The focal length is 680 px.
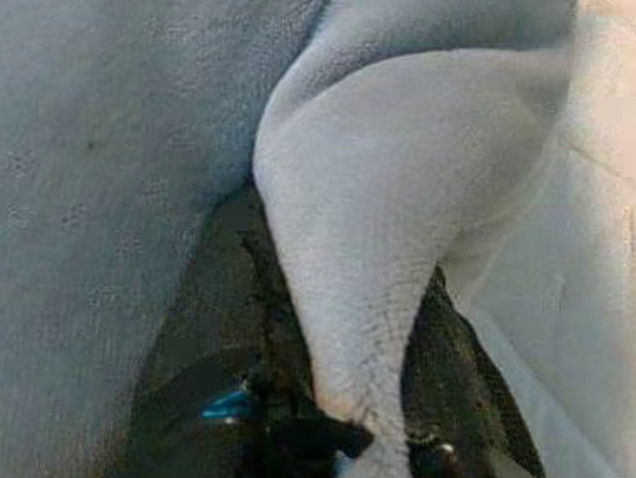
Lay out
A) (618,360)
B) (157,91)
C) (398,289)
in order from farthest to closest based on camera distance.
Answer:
1. (618,360)
2. (157,91)
3. (398,289)

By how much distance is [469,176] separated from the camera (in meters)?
0.076

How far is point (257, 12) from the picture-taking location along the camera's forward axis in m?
0.092

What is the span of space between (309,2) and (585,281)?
0.244 metres

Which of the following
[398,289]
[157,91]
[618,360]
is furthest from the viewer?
[618,360]

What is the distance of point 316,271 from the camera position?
66 millimetres

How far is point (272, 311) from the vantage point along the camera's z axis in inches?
2.53

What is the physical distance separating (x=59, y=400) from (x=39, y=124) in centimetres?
3.5

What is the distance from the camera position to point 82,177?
0.278 ft

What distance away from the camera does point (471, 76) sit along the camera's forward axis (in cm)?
8.7

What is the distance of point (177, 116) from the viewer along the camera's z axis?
0.089 m

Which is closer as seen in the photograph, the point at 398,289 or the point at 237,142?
the point at 398,289

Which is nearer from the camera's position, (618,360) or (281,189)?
(281,189)

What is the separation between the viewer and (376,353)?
0.206 ft

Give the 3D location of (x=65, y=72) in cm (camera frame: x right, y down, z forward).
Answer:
(-3.4, -2.2, 8.6)

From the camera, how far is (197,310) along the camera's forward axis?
0.217ft

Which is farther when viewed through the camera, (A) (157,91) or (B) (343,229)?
(A) (157,91)

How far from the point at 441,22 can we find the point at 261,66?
0.025 meters

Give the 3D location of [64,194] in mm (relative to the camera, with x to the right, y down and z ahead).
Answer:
(-32, -6, 84)

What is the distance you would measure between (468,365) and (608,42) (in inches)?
15.27

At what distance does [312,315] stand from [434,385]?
0.012 m

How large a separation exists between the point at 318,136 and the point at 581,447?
0.228m

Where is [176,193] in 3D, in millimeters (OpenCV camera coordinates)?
(-19, -6, 88)
